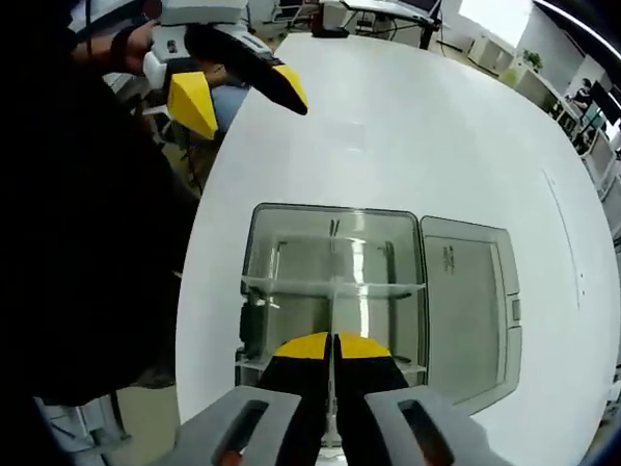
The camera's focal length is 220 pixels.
[request] distance from camera to pixel column 449, row 114?
A. 277 millimetres B. 1201 millimetres C. 2504 millimetres D. 576 millimetres
[reply] A
[request] distance from camera to pixel column 502, row 227?
A. 193 millimetres B. 75 millimetres C. 308 millimetres D. 120 millimetres
[reply] A
[request] distance from camera to pixel column 242, row 96?
A. 441 millimetres B. 304 millimetres C. 638 millimetres D. 924 millimetres
[reply] C
[request] distance from camera to pixel column 224, row 240?
A. 127 millimetres B. 84 millimetres C. 192 millimetres
[reply] C
[request] distance from camera to pixel column 502, row 300?
A. 68 millimetres B. 140 millimetres
[reply] B
[request] distance from camera to pixel column 223, row 99?
A. 620 millimetres B. 903 millimetres
[reply] A
[request] Pixel column 223, row 99 from pixel column 290, row 274, distance?
A. 501 millimetres B. 726 millimetres
[reply] B
[request] Please tell me the depth of pixel column 290, row 274 as seen from the camera.
A. 536 millimetres B. 930 millimetres C. 308 millimetres D. 177 millimetres
[reply] D
